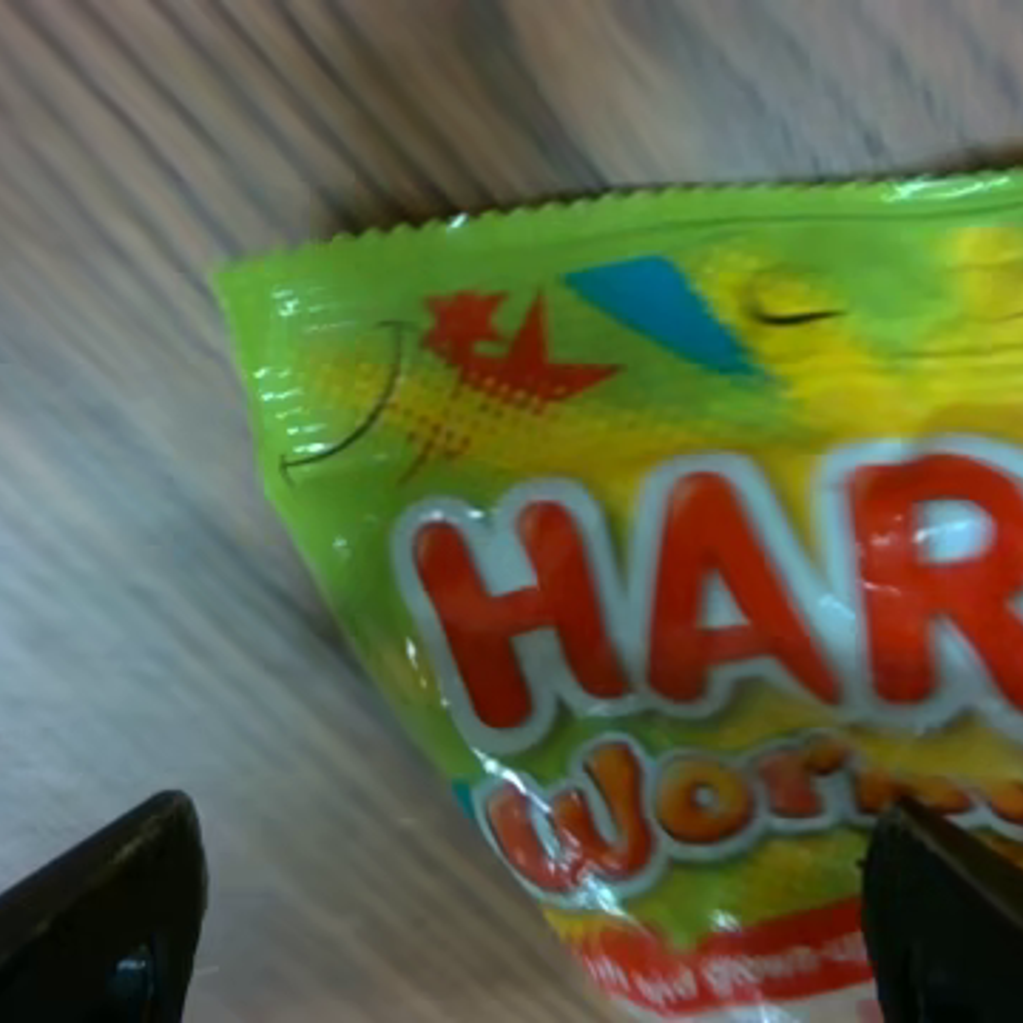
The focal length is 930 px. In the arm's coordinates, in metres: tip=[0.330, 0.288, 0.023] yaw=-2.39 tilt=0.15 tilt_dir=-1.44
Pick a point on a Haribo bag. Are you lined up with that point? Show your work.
Haribo bag: pixel (831, 498)
Where the gripper would land: (523, 819)
Error right in the picture: about 0.031 m
Error up in the picture: about 0.036 m
Picture right, in the arm's axes = (cos(yaw), sin(yaw)) = (cos(-2.39), sin(-2.39)) = (-0.731, -0.683)
Picture up, in the arm's axes = (-sin(yaw), cos(yaw)) = (0.683, -0.731)
Move = error right * picture right + error up * picture up = 0.031 * (-0.731, -0.683) + 0.036 * (0.683, -0.731) = (0.002, -0.047) m
Target = tip + move = (0.330, 0.288) + (0.002, -0.047) = (0.332, 0.241) m
Length of the move = sqrt(0.002^2 + (-0.047)^2) = 0.047 m
Lined up (within 0.02 m)? 0.047 >= 0.02, so no
